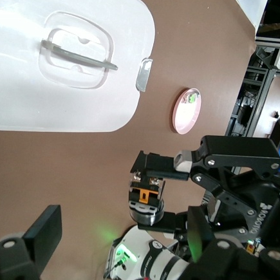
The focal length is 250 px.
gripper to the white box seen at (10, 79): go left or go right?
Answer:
Left
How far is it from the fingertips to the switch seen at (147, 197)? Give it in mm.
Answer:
Around 52 millimeters
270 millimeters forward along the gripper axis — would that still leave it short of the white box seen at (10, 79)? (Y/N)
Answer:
N
